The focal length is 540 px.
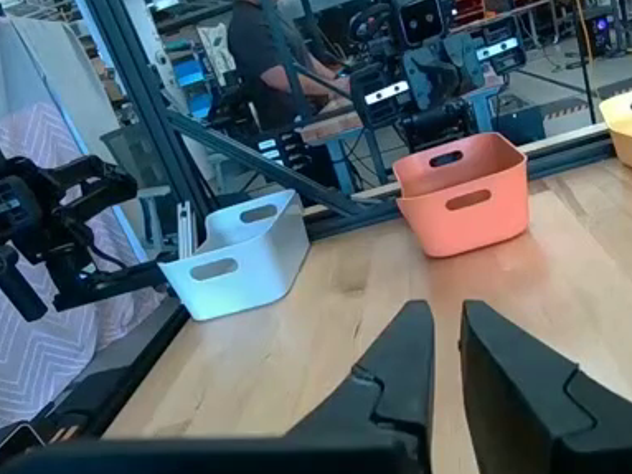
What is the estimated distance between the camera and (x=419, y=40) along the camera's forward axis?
540 millimetres

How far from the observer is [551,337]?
0.36 metres

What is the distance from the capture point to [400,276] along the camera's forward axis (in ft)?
1.81

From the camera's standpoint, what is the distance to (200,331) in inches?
23.54

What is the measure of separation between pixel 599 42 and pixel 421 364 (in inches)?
182.87

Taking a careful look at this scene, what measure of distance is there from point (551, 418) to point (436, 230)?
49.8 cm

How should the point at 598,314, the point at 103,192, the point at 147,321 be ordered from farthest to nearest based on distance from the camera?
1. the point at 147,321
2. the point at 103,192
3. the point at 598,314

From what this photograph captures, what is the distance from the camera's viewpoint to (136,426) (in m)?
0.46

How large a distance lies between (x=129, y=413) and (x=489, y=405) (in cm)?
45.9

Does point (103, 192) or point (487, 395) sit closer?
point (487, 395)

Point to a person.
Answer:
(268, 42)

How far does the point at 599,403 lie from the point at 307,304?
506 millimetres

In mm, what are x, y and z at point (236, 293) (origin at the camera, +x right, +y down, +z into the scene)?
(-87, 63, 624)

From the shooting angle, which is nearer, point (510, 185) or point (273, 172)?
point (510, 185)

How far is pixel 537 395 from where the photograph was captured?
65 mm

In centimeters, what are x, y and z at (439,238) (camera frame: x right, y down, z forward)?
(13.0, 0.2, 55.0)

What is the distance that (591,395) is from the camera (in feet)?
0.21

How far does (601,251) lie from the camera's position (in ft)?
1.47
